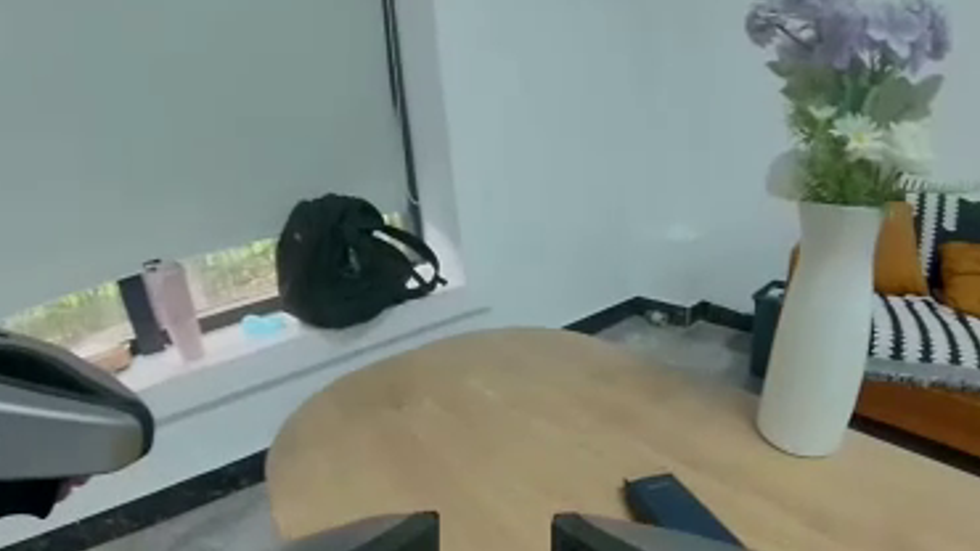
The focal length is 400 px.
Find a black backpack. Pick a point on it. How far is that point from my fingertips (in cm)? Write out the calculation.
Where the fingertips would meet: pixel (469, 508), depth ≈ 10.7 cm
Black backpack: pixel (350, 260), depth ≈ 91.7 cm
Forward = object depth - fingertip depth = 91.7 - 10.7 = 81.0 cm
Right of the fingertips ≈ -33.2 cm
Down from the fingertips ≈ -19.5 cm
Straight-line distance = sqrt(forward^2 + right^2 + down^2) = sqrt(81.0^2 + (-33.2)^2 + (-19.5)^2) = 89.7 cm
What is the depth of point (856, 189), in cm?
23.3
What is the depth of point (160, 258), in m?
0.906
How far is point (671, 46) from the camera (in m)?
1.361
